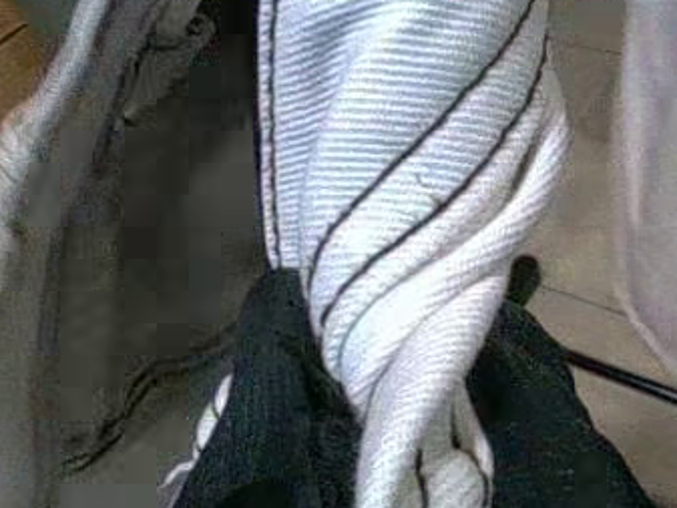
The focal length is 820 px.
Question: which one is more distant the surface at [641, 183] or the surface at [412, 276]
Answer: the surface at [641, 183]

